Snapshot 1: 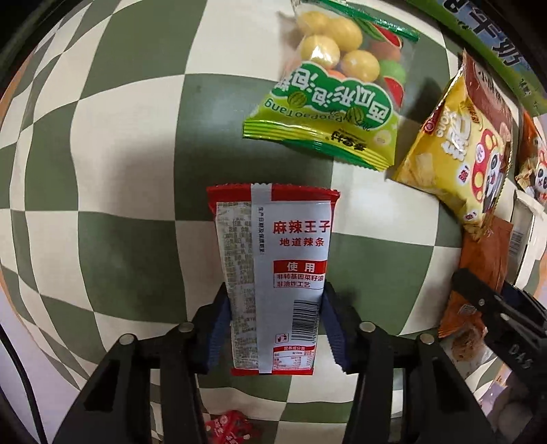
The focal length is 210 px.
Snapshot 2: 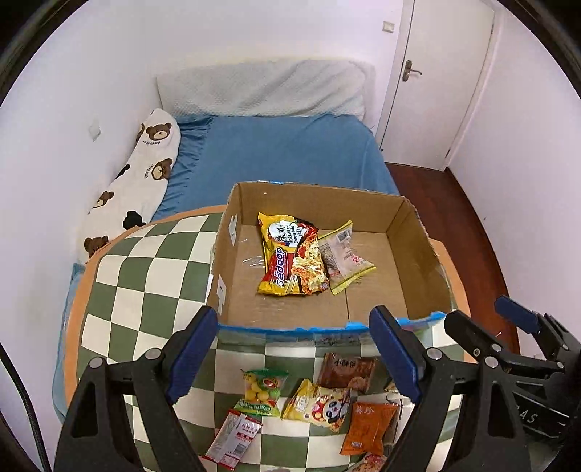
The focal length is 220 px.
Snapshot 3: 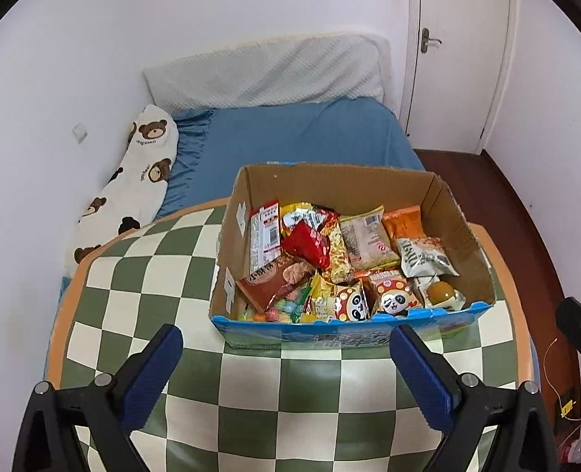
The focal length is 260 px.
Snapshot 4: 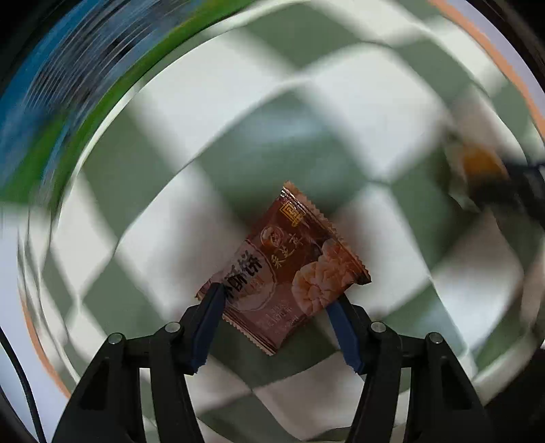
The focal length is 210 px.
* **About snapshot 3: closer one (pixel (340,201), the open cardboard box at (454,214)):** The open cardboard box at (454,214).
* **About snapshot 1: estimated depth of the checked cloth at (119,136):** 9.3 centimeters.
